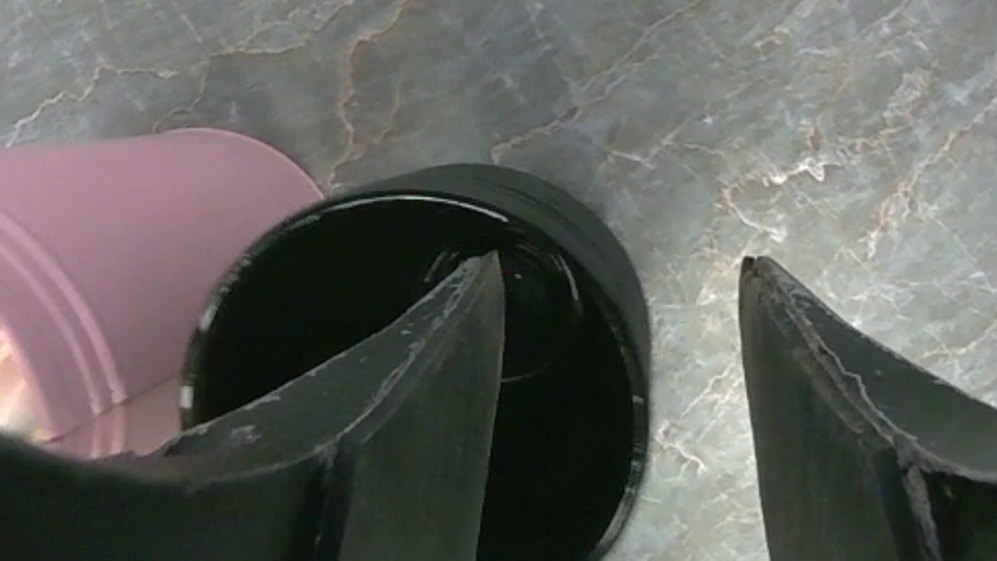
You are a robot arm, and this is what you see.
What is the lateral distance, with direction, from the gripper tips to the lidless black cup? Give it in meters. For the lidless black cup: 0.059 meters to the left.
How far should I advance the hand so its fingertips are level with the lidless black cup? Give it in meters. Around 0.025 meters to go.
